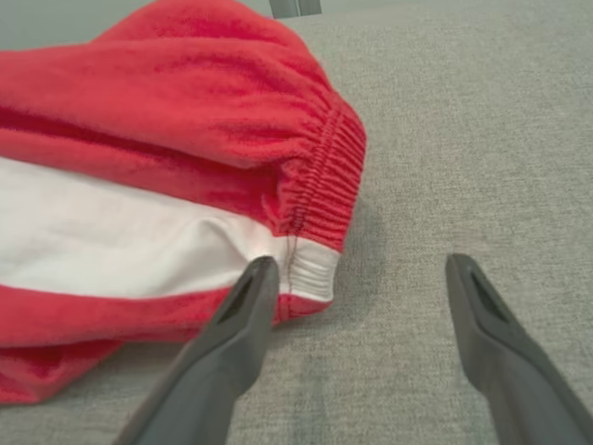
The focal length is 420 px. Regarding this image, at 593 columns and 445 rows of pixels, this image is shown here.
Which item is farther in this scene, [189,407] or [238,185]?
[238,185]

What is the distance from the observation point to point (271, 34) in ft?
0.434

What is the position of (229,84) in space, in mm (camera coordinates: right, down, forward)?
(-18, -39, 120)

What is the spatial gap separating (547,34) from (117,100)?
0.852 ft

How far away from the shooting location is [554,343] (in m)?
0.121

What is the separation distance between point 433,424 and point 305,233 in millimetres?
66

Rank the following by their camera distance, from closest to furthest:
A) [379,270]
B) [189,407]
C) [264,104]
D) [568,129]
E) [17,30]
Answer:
[189,407]
[264,104]
[379,270]
[568,129]
[17,30]

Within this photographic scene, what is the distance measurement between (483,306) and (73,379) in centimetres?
13.4

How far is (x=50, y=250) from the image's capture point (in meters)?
0.126

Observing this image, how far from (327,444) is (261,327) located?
1.94 inches

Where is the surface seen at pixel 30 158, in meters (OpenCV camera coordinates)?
(-0.080, -0.019, 0.136)

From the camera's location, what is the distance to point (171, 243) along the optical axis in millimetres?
122

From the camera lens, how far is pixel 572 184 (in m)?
0.160

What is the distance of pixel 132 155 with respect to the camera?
129mm

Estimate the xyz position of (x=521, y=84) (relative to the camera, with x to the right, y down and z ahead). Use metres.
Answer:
(0.121, -0.075, 0.214)

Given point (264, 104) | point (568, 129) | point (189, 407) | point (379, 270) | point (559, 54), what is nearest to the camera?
point (189, 407)

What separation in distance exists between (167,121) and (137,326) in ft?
0.187

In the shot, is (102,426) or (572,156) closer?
(102,426)

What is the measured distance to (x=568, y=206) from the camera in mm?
154

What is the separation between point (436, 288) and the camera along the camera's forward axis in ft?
0.466

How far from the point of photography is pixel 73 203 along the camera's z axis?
0.429 ft

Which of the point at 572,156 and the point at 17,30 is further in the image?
the point at 17,30

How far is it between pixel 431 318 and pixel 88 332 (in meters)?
0.103
